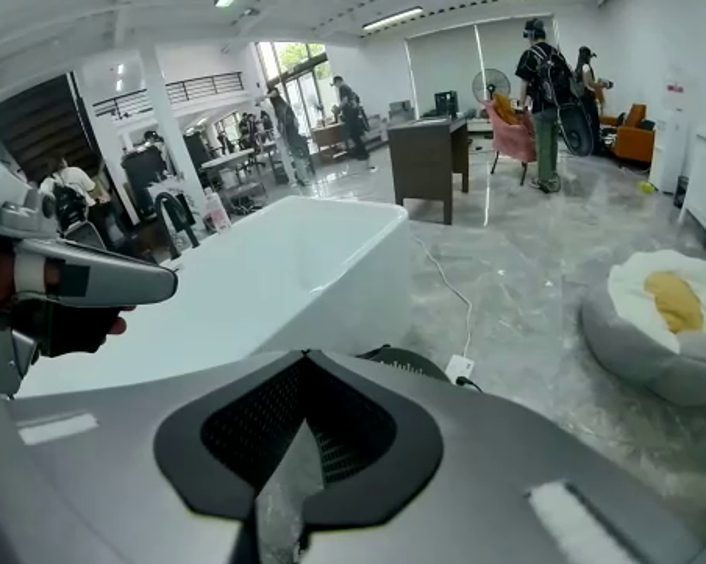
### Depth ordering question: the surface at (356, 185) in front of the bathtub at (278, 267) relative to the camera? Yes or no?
no

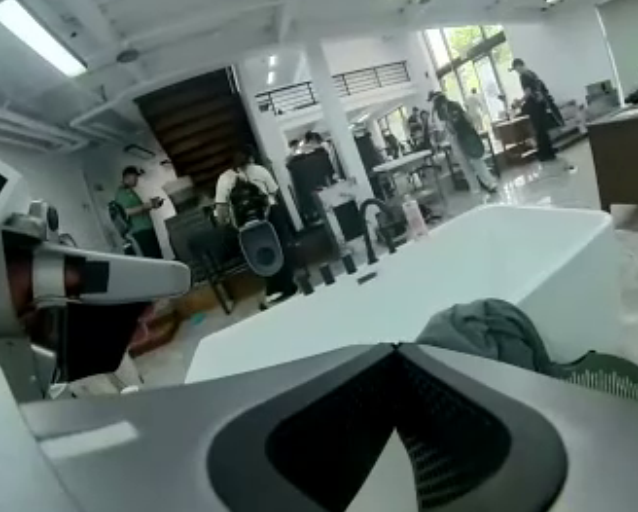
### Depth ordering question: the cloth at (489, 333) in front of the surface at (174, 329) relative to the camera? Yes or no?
yes

